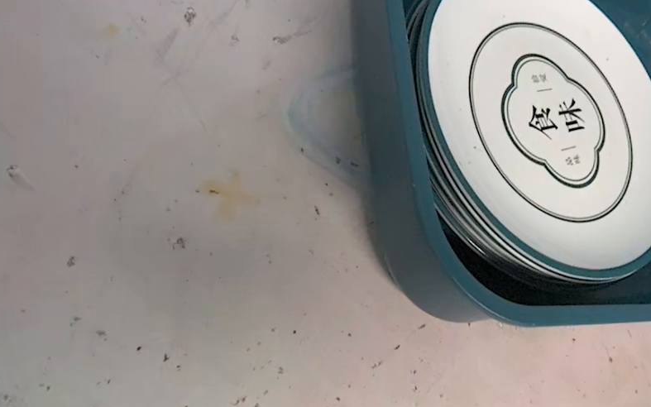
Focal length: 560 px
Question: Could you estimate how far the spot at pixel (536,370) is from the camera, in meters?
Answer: The camera is 0.289 meters from the spot at pixel (536,370).

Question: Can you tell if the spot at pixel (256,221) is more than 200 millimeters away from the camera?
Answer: yes

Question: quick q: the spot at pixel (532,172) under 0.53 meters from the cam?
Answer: yes

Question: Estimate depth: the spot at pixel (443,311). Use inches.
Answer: Close to 9.8 inches.

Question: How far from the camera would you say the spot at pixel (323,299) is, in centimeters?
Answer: It's 26.6 centimeters away.

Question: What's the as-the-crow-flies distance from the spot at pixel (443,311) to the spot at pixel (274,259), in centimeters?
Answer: Around 8.0 centimeters.

